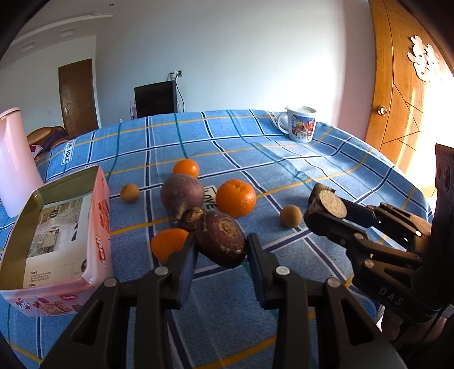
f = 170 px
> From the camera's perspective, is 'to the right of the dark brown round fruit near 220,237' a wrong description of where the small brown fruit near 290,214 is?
no
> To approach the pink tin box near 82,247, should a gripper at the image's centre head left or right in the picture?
left
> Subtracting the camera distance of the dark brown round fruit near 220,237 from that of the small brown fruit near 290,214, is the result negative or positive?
positive
